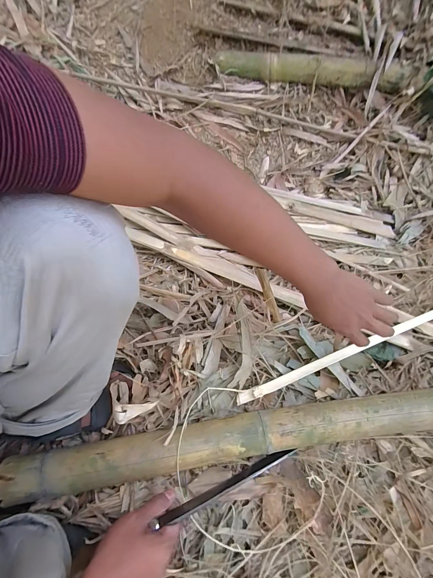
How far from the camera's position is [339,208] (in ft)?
2.265

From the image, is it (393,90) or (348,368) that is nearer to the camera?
(348,368)

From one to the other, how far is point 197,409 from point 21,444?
12.47 inches

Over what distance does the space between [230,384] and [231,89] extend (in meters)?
0.792

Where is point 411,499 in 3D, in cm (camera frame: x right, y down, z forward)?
(31.4, 34.0, 42.9)

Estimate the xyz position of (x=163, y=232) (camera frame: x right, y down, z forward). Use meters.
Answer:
(-0.119, -0.127, 0.598)

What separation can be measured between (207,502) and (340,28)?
1091 millimetres

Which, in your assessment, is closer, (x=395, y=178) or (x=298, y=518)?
(x=298, y=518)

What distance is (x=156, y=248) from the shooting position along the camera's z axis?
1.886ft

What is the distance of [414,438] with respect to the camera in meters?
0.465

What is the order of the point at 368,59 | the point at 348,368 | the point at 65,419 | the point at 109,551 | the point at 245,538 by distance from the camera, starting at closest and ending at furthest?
1. the point at 109,551
2. the point at 65,419
3. the point at 245,538
4. the point at 348,368
5. the point at 368,59

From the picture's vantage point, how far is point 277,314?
54.7cm

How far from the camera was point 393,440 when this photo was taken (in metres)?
0.465

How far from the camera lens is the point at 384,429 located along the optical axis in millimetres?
443

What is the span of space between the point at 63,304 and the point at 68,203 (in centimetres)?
7.0

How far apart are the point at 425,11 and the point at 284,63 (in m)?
0.358

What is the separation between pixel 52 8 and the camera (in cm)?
77.3

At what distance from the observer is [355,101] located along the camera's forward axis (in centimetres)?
76.0

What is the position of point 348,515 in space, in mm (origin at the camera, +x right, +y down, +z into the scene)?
(202, 345, 405)

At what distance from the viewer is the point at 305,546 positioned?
392 mm

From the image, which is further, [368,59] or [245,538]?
[368,59]

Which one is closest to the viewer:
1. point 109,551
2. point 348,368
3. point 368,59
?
point 109,551

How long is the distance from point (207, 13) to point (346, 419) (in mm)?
1047
